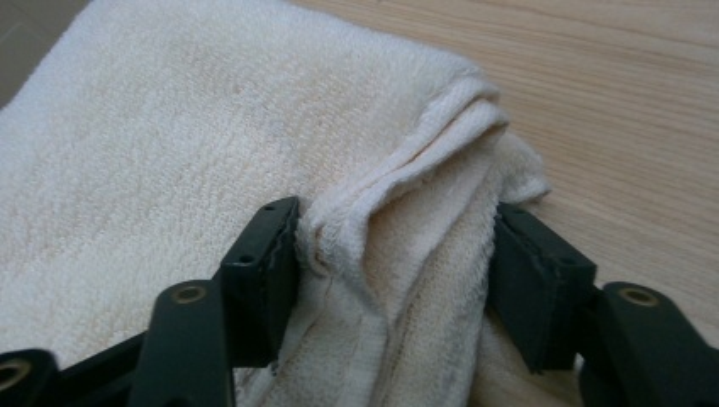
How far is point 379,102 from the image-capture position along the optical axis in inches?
3.56

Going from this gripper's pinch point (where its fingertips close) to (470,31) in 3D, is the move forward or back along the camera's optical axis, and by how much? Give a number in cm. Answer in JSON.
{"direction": "forward", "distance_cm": 2.9}

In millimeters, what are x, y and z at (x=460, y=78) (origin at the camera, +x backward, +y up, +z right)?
(-87, 30, 24)

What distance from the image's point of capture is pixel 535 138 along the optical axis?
0.381ft

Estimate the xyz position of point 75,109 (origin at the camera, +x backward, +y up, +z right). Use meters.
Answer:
(-0.098, 0.026, -0.076)

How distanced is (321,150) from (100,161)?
0.185 ft

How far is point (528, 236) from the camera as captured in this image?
0.245 ft

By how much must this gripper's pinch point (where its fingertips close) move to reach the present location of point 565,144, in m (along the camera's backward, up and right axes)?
(0.000, 0.027, 0.055)

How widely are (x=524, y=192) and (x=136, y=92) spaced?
0.345ft

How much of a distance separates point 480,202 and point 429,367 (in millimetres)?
39

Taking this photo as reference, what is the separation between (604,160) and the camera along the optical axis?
0.107 meters

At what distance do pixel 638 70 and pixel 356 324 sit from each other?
0.388 ft

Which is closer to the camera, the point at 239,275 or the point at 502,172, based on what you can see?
the point at 239,275

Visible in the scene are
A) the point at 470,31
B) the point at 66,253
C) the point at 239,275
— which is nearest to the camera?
the point at 239,275

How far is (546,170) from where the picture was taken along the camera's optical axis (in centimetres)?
11.1

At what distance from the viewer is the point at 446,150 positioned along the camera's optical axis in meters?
0.081

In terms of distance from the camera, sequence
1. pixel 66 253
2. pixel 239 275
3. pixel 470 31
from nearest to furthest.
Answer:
pixel 239 275
pixel 66 253
pixel 470 31

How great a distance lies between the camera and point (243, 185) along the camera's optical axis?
0.299 feet

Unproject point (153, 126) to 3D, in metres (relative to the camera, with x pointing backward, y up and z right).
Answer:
(-0.096, 0.020, -0.054)

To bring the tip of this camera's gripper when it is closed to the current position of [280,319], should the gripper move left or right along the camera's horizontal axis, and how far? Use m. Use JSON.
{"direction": "left", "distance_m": 0.025}

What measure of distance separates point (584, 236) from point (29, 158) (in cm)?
14.9

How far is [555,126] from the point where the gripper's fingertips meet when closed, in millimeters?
63

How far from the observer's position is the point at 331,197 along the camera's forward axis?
0.085 meters

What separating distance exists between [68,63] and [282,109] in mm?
66

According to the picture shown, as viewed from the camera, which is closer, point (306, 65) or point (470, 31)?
point (306, 65)

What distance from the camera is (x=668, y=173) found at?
0.101 metres
